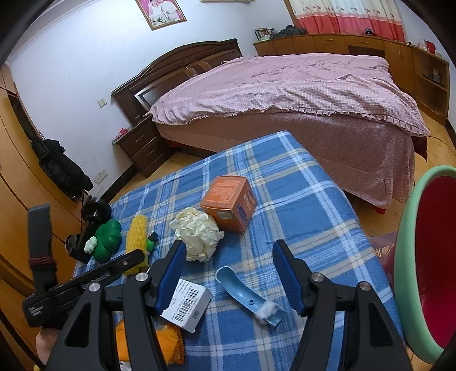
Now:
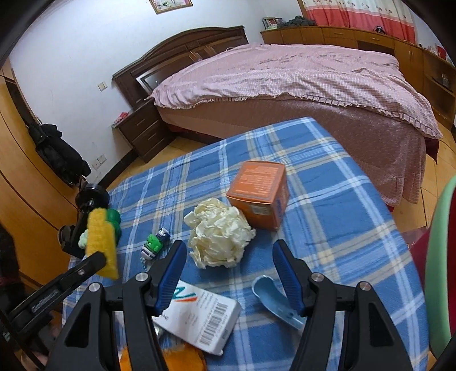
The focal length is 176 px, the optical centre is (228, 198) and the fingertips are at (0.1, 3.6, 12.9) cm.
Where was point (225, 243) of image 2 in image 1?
[195, 240]
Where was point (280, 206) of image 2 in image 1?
[243, 212]
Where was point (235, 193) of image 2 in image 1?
[206, 203]
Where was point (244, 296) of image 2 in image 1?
[215, 286]
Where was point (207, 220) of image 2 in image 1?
[183, 223]
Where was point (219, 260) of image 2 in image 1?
[193, 255]
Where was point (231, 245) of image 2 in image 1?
[201, 243]
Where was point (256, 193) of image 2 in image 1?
[221, 202]
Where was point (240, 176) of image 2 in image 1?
[211, 189]
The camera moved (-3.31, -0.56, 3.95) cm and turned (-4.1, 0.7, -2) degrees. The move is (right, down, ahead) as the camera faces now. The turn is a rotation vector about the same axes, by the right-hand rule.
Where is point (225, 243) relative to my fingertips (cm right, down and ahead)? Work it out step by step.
In image 1: (195, 240)
Lens distortion: small
With the camera's turn undone = (195, 240) rotated by (4.1, -0.7, 2) degrees = (192, 226)
Parallax in x = 192 - 225 = -33 px
Pixels from centre = 192 - 228 = -36 px
Depth = (focal length * move right - pixels from centre * move ahead) / parallax = (176 * (-3.31) - (-36) * 3.95) / (-33) = (-582.56 - (-142.2)) / (-33) = -440.36 / (-33) = 13.3 cm
Right of the camera = (x - centre x) * depth / focal length = (225 - 228) * 13.3 / 176 = -0.2 cm
Down from the camera = (y - centre y) * depth / focal length = (243 - 198) * 13.3 / 176 = 3.4 cm
Offset = (right, down, depth) - fingertips = (-0.2, 3.4, 13.3) - (0.1, 3.6, 12.9) = (-0.3, -0.2, 0.4) cm
Between the fingers? maybe
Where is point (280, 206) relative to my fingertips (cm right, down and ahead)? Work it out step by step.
In image 1: (243, 212)
Lens distortion: small
With the camera's turn undone = (243, 212) rotated by (4.1, -0.7, 2) degrees = (241, 200)
Parallax in x = 241 - 280 = -39 px
Pixels from centre = 241 - 228 = 13 px
Depth = (focal length * move right - pixels from centre * move ahead) / parallax = (176 * (-3.31) - 13 * 3.95) / (-39) = (-582.56 - 51.35) / (-39) = -633.91 / (-39) = 16.3 cm
Right of the camera = (x - centre x) * depth / focal length = (280 - 228) * 16.3 / 176 = 4.8 cm
Down from the camera = (y - centre y) * depth / focal length = (206 - 198) * 16.3 / 176 = 0.7 cm
Offset = (right, down, depth) - fingertips = (4.8, 0.7, 16.3) - (0.1, 3.6, 12.9) = (4.7, -2.9, 3.4) cm
Between the fingers? no
